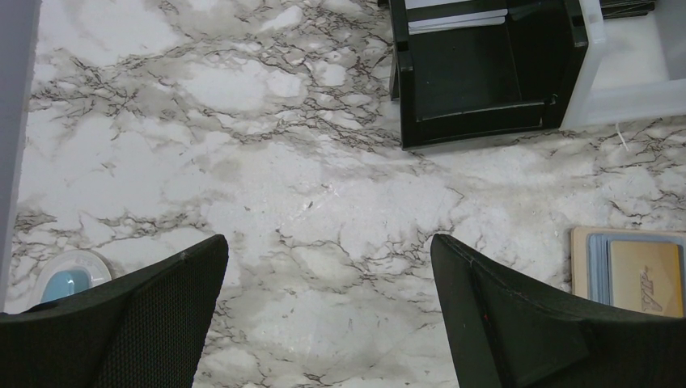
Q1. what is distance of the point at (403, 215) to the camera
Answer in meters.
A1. 0.293m

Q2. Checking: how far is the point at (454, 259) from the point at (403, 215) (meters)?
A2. 0.173m

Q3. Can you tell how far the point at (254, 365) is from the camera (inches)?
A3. 11.3in

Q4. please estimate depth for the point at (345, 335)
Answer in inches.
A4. 11.2in

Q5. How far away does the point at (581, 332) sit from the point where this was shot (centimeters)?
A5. 5.7cm

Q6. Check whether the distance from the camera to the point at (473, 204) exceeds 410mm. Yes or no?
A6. no

